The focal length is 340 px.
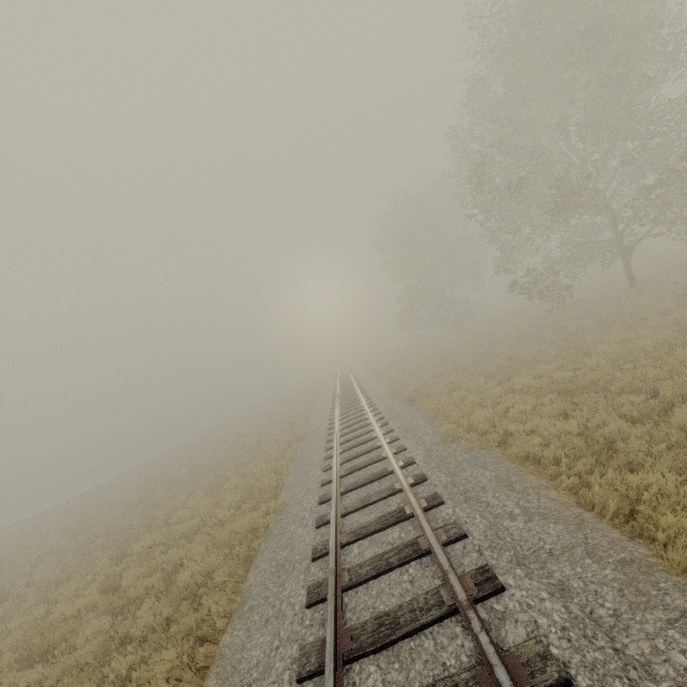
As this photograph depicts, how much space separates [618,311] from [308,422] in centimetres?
1689

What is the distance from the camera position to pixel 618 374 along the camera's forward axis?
27.6ft

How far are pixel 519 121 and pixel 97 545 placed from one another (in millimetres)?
28849

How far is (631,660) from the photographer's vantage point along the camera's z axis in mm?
2838

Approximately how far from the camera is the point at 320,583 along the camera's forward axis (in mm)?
5160

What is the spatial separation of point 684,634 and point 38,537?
2989cm

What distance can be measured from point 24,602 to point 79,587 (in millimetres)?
3135

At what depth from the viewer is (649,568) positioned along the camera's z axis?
3.57 metres

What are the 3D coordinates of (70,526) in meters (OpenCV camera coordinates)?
(-16.38, 10.97, 20.59)

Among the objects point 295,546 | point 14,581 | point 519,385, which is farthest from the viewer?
point 14,581

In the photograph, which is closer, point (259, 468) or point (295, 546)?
point (295, 546)

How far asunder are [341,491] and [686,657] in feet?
20.3

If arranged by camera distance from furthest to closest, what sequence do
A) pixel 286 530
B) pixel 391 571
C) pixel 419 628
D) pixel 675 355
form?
pixel 675 355, pixel 286 530, pixel 391 571, pixel 419 628

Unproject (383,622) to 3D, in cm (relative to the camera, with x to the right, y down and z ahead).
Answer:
(47, 324, 400)

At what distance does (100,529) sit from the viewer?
51.9 feet

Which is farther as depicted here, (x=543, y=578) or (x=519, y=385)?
(x=519, y=385)

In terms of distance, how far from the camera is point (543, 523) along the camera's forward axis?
188 inches

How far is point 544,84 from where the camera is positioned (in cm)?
1705

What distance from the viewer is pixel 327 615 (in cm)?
421

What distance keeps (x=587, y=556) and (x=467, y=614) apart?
5.56 feet

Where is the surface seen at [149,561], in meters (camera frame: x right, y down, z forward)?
(-5.67, 6.39, 10.05)

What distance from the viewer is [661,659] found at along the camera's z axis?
2.77 m

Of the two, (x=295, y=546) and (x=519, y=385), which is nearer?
(x=295, y=546)
